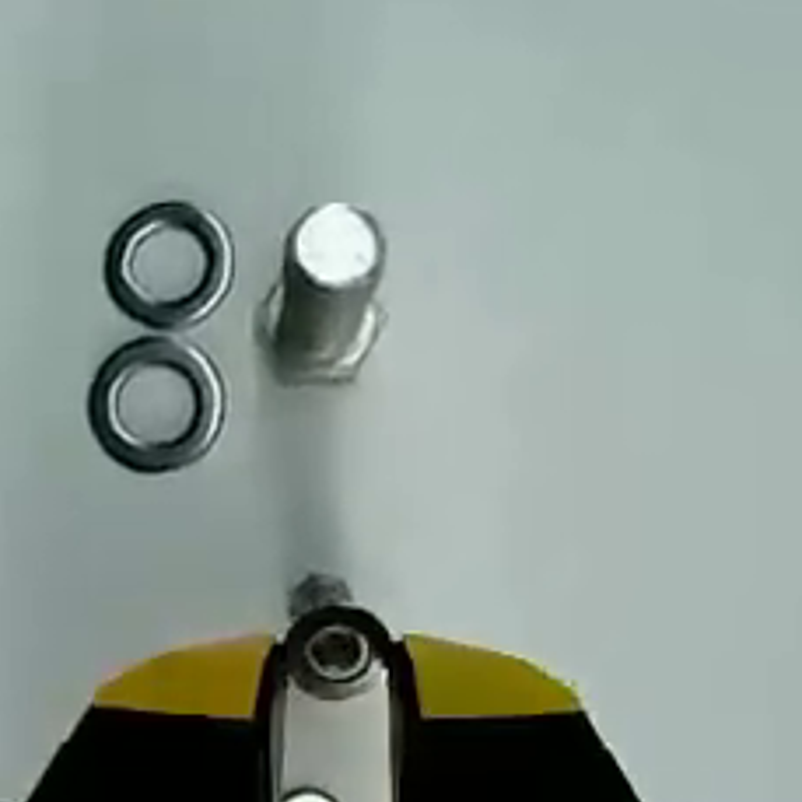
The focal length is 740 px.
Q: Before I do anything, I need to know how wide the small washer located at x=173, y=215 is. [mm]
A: 35
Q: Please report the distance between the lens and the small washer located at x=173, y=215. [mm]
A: 205
